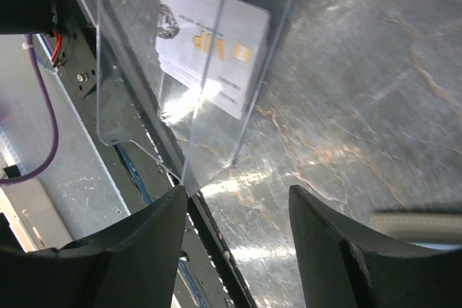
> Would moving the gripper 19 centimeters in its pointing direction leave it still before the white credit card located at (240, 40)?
No
